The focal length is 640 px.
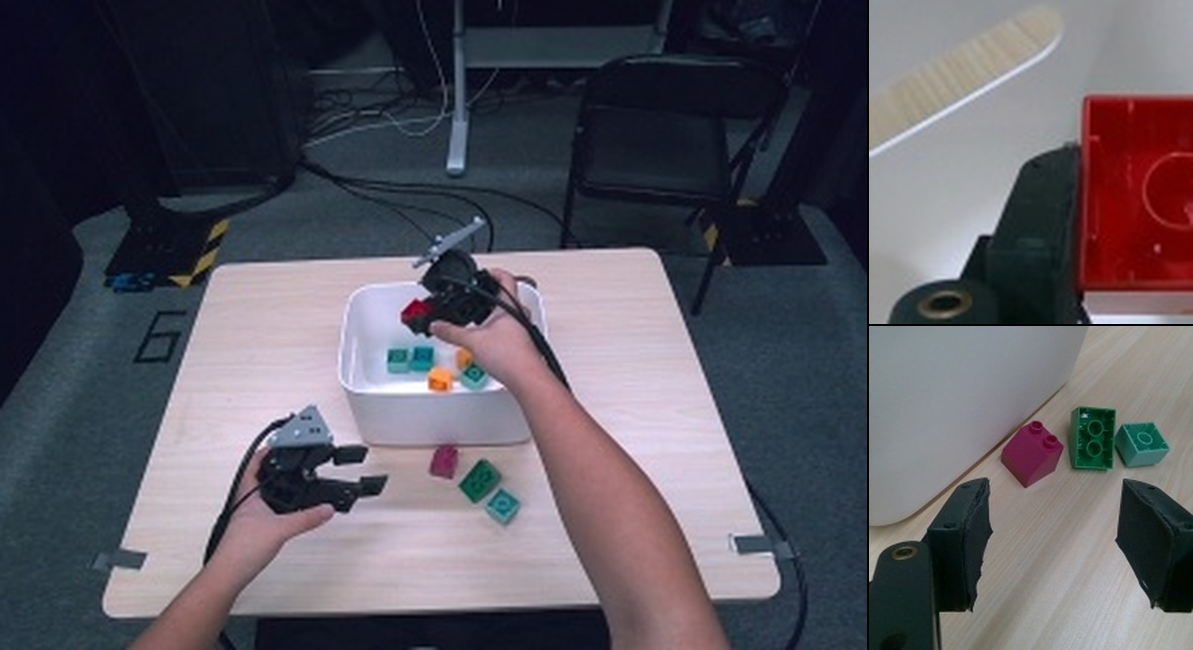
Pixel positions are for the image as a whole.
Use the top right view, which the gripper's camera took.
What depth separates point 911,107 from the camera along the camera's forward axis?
32.3 cm

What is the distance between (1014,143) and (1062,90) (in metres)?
0.028

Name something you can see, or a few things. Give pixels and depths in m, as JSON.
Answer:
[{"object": "red brick", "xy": [1182, 193], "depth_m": 0.097}]

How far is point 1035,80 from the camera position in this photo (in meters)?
0.224

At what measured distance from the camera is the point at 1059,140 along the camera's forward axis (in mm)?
264

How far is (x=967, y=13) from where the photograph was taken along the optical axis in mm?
183

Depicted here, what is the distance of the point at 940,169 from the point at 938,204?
2.1 centimetres

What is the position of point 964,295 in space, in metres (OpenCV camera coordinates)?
(-0.007, 0.014, 0.071)

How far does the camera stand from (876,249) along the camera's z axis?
0.816ft

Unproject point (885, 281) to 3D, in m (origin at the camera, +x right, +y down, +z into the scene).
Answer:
(-0.055, 0.046, 0.259)

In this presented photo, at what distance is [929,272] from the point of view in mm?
272

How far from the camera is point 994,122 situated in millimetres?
231

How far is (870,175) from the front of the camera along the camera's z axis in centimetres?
21.4

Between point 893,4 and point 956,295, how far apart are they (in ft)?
0.374

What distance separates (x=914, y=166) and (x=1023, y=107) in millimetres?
43
